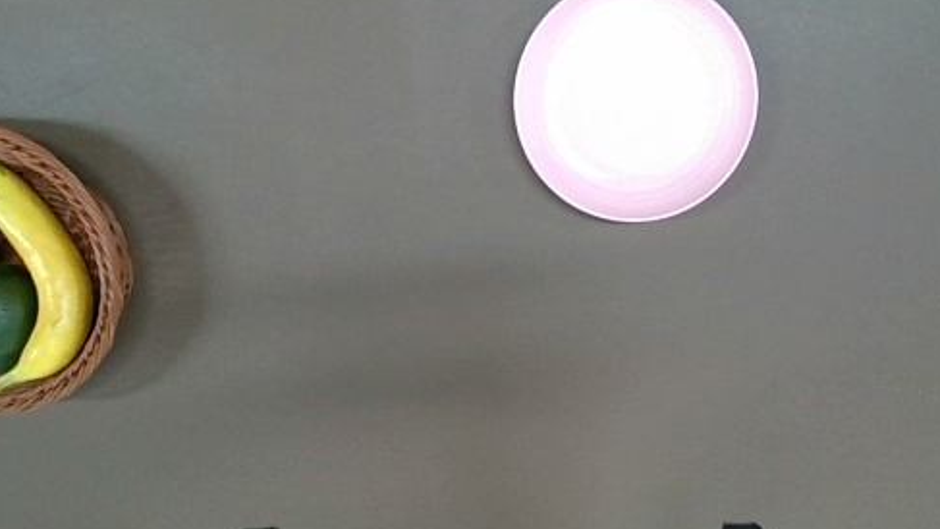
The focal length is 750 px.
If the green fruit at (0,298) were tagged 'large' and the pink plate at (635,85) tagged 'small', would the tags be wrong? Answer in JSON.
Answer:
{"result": "yes"}
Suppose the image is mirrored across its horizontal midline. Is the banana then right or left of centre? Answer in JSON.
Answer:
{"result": "left"}
